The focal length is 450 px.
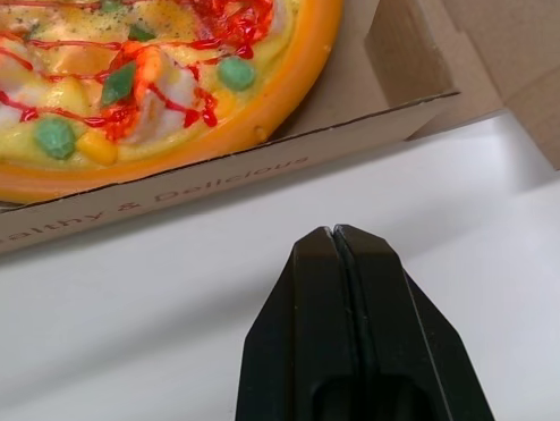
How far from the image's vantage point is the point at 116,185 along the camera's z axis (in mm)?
119

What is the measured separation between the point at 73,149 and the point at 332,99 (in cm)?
9.3

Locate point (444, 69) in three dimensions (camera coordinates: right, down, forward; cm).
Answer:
(5.3, -4.5, 13.9)

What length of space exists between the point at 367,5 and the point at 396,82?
0.044 m

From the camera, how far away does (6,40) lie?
14.0 cm

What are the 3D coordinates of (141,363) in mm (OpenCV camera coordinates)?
(-43, 48, 141)

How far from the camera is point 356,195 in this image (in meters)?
0.161

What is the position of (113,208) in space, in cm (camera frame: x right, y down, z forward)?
(-5.0, -0.1, 13.6)

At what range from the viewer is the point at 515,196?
0.165m

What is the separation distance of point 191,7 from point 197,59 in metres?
0.022

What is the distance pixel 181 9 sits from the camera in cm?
15.1

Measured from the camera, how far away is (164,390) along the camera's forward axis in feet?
0.458

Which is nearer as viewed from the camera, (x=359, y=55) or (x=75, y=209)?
(x=75, y=209)

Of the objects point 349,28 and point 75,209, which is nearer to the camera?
point 75,209

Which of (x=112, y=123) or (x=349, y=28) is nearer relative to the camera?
(x=112, y=123)

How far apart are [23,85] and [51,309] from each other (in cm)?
7.0

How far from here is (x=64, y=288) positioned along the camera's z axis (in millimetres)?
145

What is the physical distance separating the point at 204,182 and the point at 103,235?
41 millimetres

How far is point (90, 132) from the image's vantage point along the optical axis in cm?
13.7

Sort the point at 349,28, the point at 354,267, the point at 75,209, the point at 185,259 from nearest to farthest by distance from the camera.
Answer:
the point at 354,267 → the point at 75,209 → the point at 185,259 → the point at 349,28

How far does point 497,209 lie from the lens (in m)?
0.164

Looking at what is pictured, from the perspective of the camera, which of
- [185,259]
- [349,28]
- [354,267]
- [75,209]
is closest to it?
[354,267]

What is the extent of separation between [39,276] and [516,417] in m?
0.161
